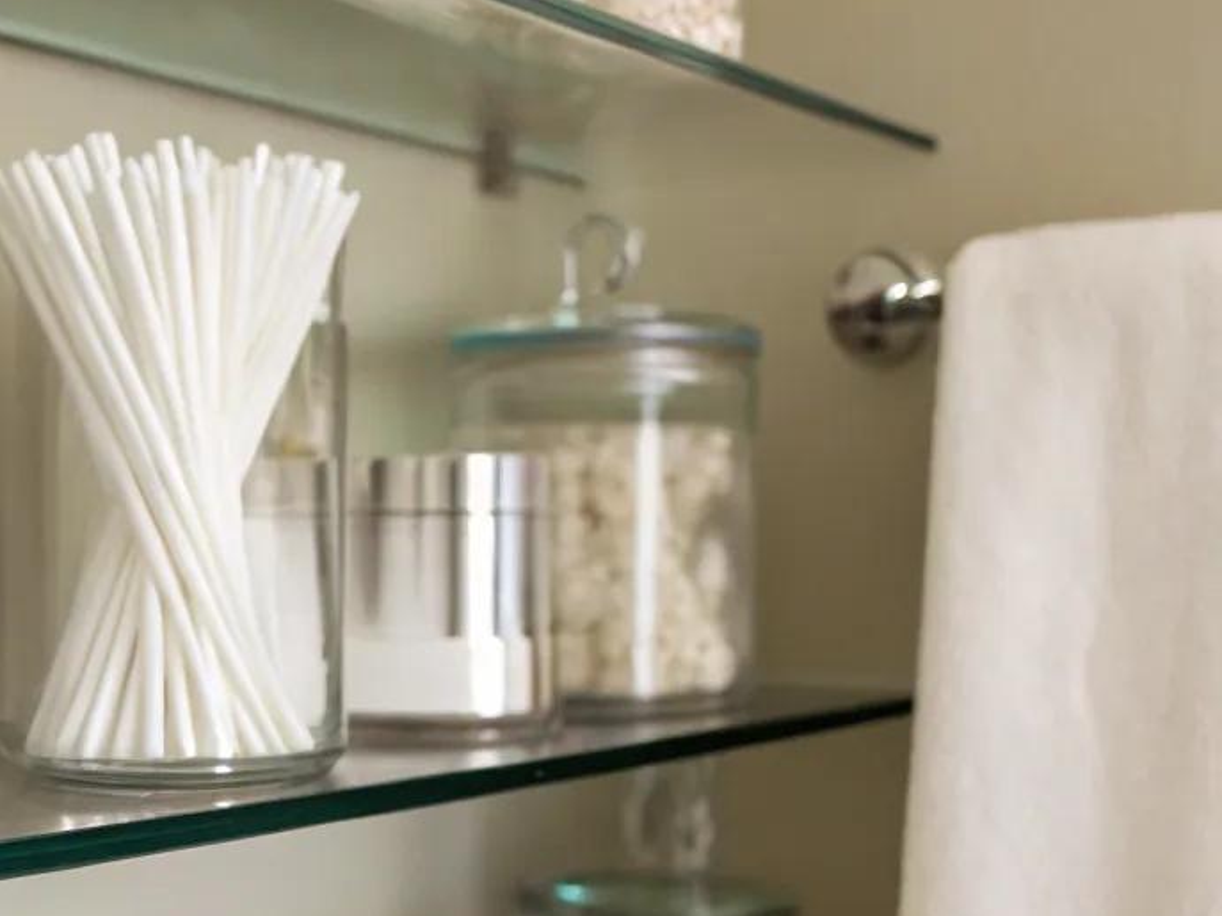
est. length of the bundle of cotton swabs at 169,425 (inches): 6.1
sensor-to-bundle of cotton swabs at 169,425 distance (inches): 33.3
